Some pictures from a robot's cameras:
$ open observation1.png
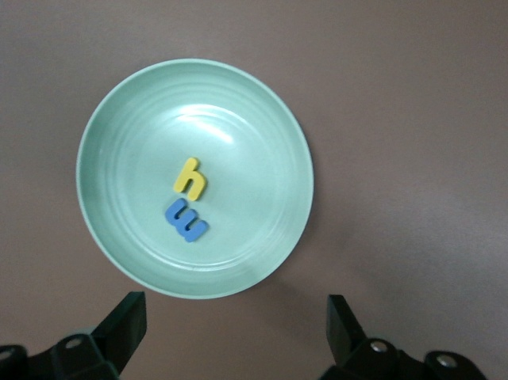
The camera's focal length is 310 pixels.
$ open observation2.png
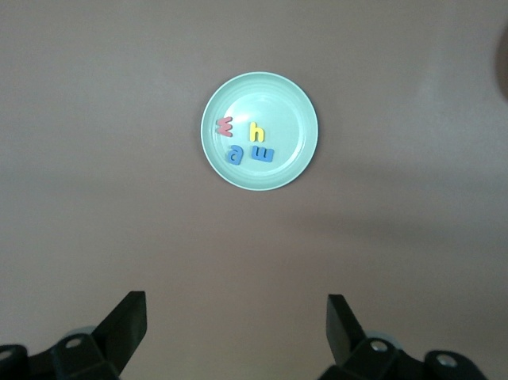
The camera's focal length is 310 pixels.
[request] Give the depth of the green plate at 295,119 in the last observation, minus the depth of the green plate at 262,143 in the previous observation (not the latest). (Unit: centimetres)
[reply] 27.1
